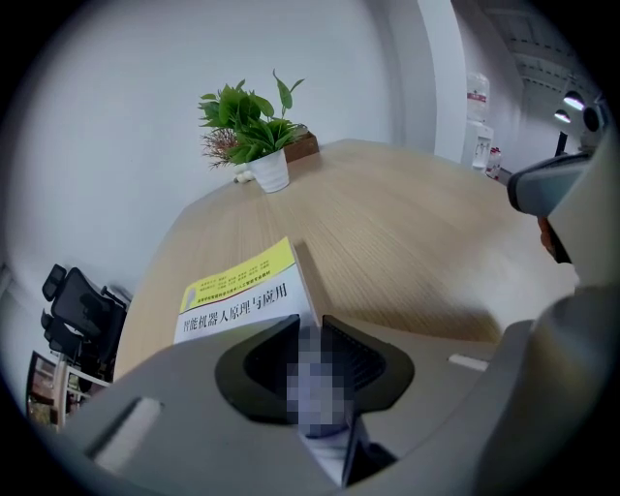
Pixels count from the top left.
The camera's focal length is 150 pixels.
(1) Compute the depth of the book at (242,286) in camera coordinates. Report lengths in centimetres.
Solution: 16.3 centimetres
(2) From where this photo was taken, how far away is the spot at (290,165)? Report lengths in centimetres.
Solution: 55.0 centimetres
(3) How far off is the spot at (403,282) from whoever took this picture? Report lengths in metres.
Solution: 0.133 metres
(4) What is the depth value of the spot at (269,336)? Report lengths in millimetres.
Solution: 69 millimetres
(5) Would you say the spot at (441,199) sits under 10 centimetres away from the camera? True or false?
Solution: false
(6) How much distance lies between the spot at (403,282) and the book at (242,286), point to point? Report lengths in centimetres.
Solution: 18.0 centimetres
